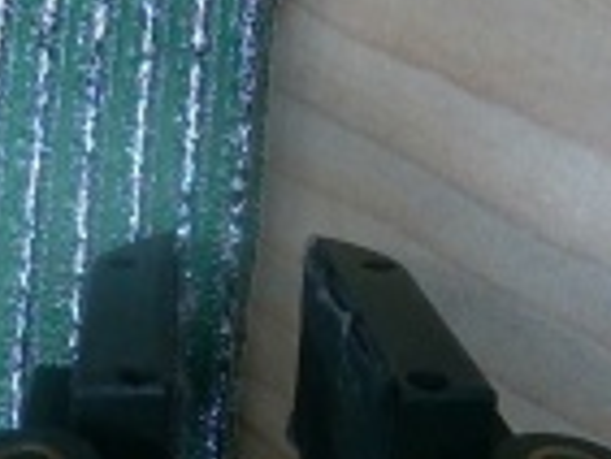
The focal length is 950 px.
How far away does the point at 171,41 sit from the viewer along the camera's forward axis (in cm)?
12.5

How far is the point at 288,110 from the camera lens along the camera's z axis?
131mm

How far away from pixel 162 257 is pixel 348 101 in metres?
0.05

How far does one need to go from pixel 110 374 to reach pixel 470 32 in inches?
3.20

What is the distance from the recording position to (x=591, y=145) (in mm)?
135

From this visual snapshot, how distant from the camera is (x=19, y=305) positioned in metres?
0.12

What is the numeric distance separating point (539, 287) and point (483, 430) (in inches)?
2.29

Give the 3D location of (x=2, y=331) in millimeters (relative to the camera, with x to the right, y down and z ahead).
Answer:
(-38, 13, 114)

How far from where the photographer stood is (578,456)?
76 mm

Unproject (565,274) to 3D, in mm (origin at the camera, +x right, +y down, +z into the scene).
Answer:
(34, 6, 132)

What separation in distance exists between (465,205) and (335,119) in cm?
2.1

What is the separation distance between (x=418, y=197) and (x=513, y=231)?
13 millimetres

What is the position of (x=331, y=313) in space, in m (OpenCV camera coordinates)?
(0.002, 0.008, 0.091)

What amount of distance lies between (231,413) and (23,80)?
52mm

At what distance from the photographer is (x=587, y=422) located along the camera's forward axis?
0.424ft

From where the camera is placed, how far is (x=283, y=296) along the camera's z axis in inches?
5.00

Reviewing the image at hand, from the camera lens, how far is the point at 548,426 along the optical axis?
0.422 ft

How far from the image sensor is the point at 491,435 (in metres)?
0.08
